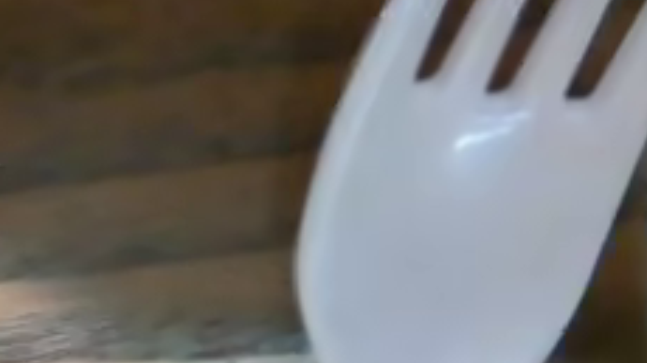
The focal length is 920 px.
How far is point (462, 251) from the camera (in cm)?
8.1
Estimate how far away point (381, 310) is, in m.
0.08
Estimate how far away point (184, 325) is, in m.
0.09
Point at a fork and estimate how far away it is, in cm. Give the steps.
Position in the image: (471, 178)
Edge pixels: (321, 156), (590, 272)
Apparent size = sqrt((590 - 321)^2 + (272 - 156)^2) = 293 px
True size ≈ 2.7 cm
Distance = focal length * true size / apparent size = 920 * 2.7 / 293 = 8.5 cm
